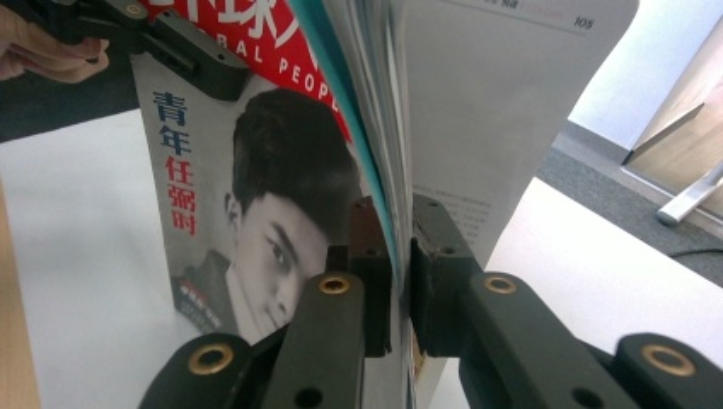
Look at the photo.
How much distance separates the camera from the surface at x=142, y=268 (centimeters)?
33.2 centimeters.
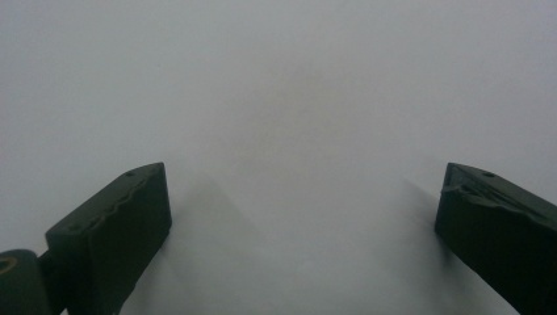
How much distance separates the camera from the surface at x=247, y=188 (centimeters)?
10.3 centimeters.
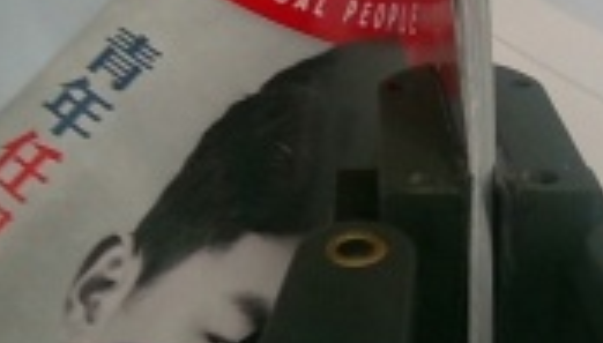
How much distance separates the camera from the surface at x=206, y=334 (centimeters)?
20.1 centimeters.
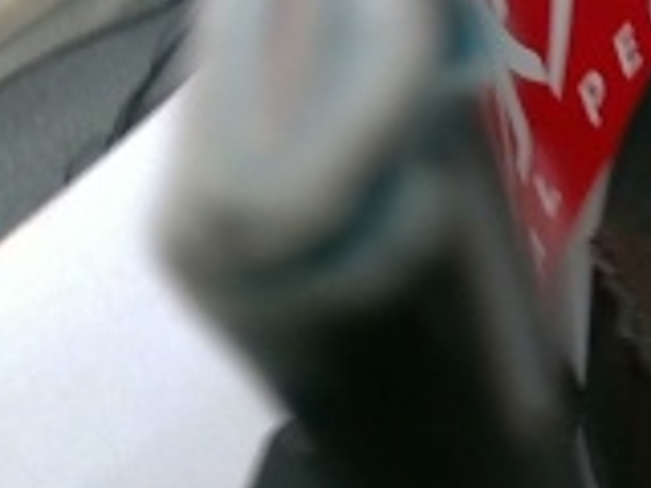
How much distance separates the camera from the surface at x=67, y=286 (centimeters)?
43.1 centimeters.
